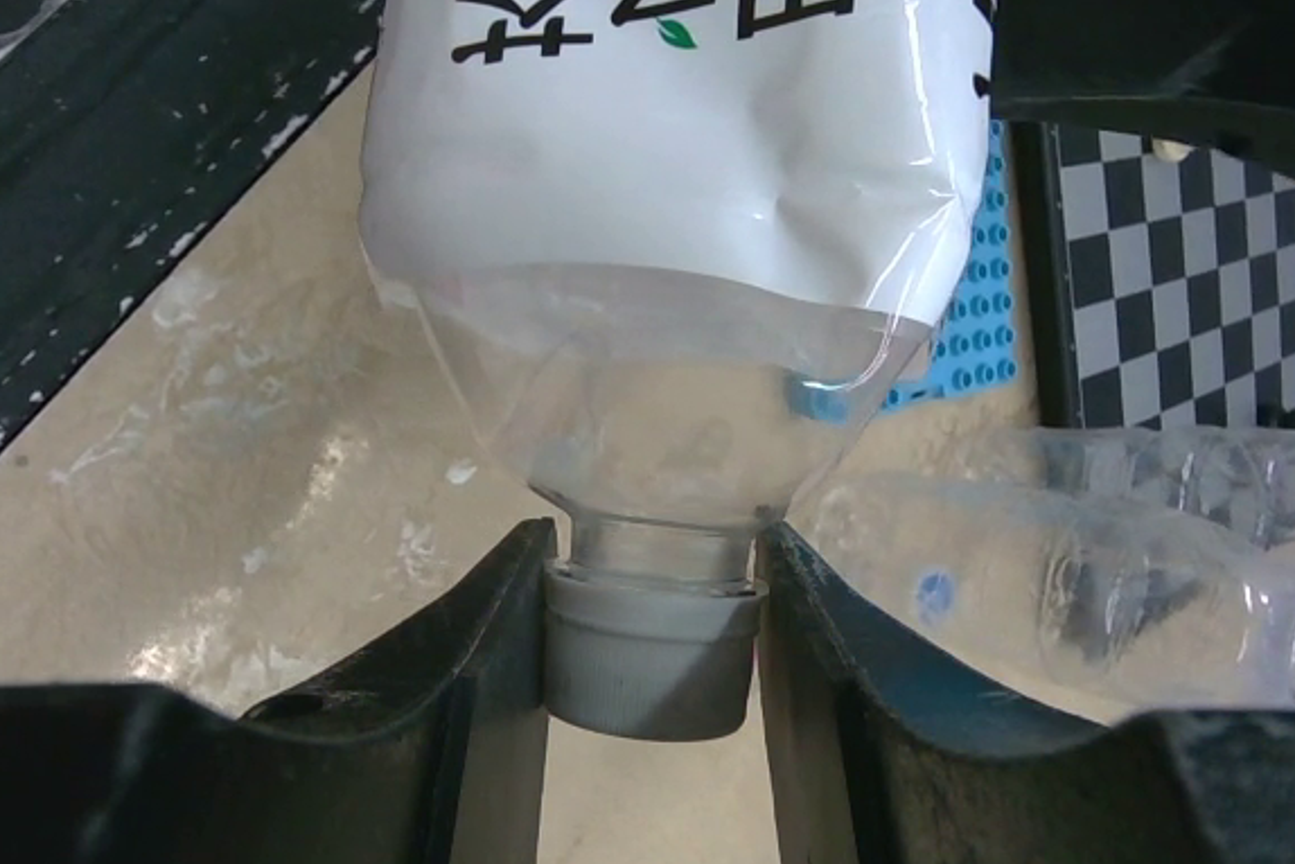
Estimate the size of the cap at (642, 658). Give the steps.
True span ≈ 2.7 cm
Edge pixels: (547, 648), (751, 670)
Apparent span = √((751 - 547)² + (670 - 648)²) = 205 px
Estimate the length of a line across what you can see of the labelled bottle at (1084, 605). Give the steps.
True span ≈ 6.3 cm
Edge pixels: (1073, 688), (1100, 499)
Apparent span = √((1100 - 1073)² + (688 - 499)²) = 191 px
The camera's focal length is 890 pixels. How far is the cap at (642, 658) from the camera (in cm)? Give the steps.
Depth = focal length × true span / apparent span = 890 × 2.7 / 205 = 11.7 cm
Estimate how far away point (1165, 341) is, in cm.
49.2
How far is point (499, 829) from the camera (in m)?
0.09
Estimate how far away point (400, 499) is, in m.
0.29
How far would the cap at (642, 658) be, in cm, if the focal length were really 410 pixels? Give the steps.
Depth = focal length × true span / apparent span = 410 × 2.7 / 205 = 5.4 cm
